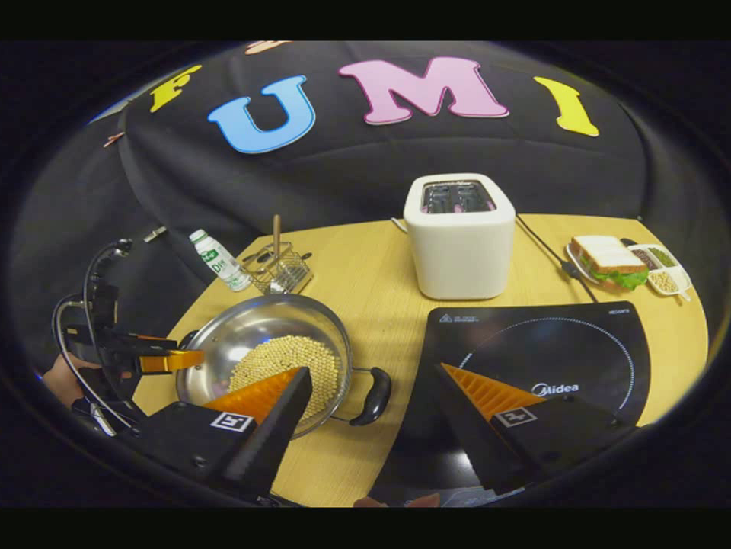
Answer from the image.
(1) need distance the point at (505, 417) to the point at (527, 162)
Report lengths in millimetres. No need to be exact.
Solution: around 640 mm
(2) Which of these is closer to the viewer: the point at (527, 162) or the point at (367, 385)?
Solution: the point at (367, 385)
(3) Which one is closer to the lens, the point at (429, 168) or the point at (434, 434), in this image?
Solution: the point at (434, 434)
(4) Tell me the distance from the viewpoint to the point at (458, 205). Report lengths in millimetres. No need to be exact.
Solution: around 244 mm
(5) distance camera the point at (505, 417)
Report lengths in millimetres. No need to be exact.
Solution: around 58 mm
(6) Any idea how far the point at (458, 205) is from the point at (367, 385)? Report lengths in millimetres. No need to be exact.
Solution: around 259 mm
